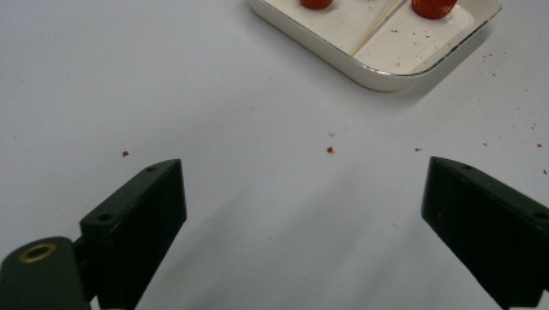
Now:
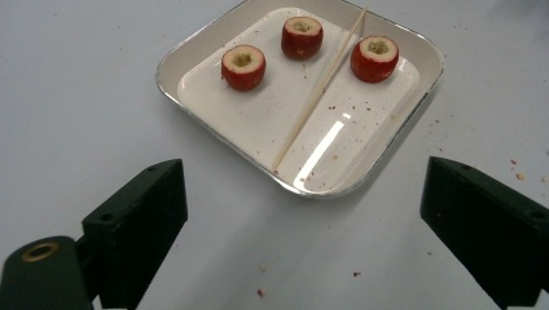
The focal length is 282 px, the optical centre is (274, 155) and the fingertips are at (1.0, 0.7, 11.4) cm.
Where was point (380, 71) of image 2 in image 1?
[441, 4]
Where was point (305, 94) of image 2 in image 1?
[370, 19]
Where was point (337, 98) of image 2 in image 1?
[399, 25]
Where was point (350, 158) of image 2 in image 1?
[411, 67]
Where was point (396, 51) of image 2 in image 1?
out of view
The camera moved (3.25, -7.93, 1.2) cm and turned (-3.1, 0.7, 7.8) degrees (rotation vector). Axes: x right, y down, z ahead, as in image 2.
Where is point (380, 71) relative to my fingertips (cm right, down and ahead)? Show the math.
In image 1: (441, 4)
Lens distortion: small
Corrected for the turn = (441, 4) rotated by (3.1, -0.7, -7.8) degrees = (418, -37)
Parallax in y = -37 - 71 = -108 px
Pixels from centre = -37 - 155 = -192 px
Depth = (focal length * move down - pixels from centre * move ahead) / parallax = (282 * (-7.93) - (-192) * 1.2) / (-108) = (-2236.26 - (-230.4)) / (-108) = -2005.86 / (-108) = 18.6 cm
Right of the camera = (x - centre x) * depth / focal length = (380 - 274) * 18.6 / 282 = 7.0 cm
Down from the camera = (y - centre y) * depth / focal length = (71 - 155) * 18.6 / 282 = -5.5 cm
From the fingertips = (right, down, depth) - fingertips = (7.0, -5.5, 18.6) - (1.0, 0.7, 11.4) = (6.0, -6.2, 7.2) cm
Between the fingers? no
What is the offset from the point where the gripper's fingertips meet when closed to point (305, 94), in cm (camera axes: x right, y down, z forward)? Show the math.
In image 1: (370, 19)
Lens distortion: small
Corrected for the turn = (370, 19) rotated by (3.1, -0.7, -7.8) degrees = (348, -12)
Parallax in y = -12 - 94 = -106 px
Pixels from centre = -12 - 155 = -167 px
Depth = (focal length * move down - pixels from centre * move ahead) / parallax = (282 * (-7.93) - (-167) * 1.2) / (-106) = (-2236.26 - (-200.4)) / (-106) = -2035.86 / (-106) = 19.2 cm
Right of the camera = (x - centre x) * depth / focal length = (305 - 274) * 19.2 / 282 = 2.1 cm
Down from the camera = (y - centre y) * depth / focal length = (94 - 155) * 19.2 / 282 = -4.2 cm
From the fingertips = (right, down, depth) - fingertips = (2.1, -4.2, 19.2) - (1.0, 0.7, 11.4) = (1.1, -4.9, 7.8) cm
Between the fingers? no
